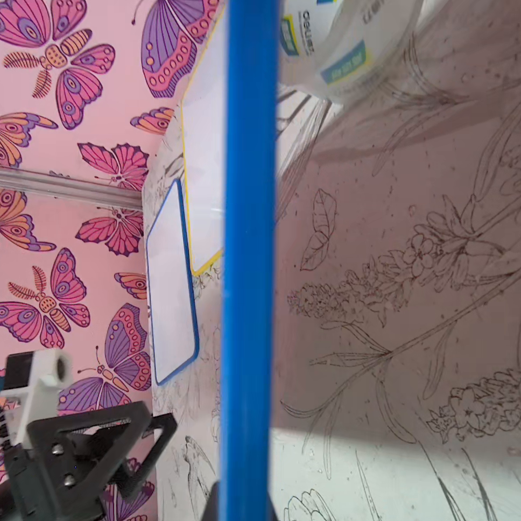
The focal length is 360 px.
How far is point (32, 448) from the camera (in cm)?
24.8
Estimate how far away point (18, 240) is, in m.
0.777
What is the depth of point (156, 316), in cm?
71.1
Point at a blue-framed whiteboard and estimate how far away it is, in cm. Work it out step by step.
Location: (168, 267)
Opposite edges: (165, 198), (177, 372)
Apparent size = √((177 - 165)² + (372 - 198)²) = 174 px
True size ≈ 30.4 cm
Depth = focal length × true size / apparent size = 360 × 30.4 / 174 = 62.9 cm
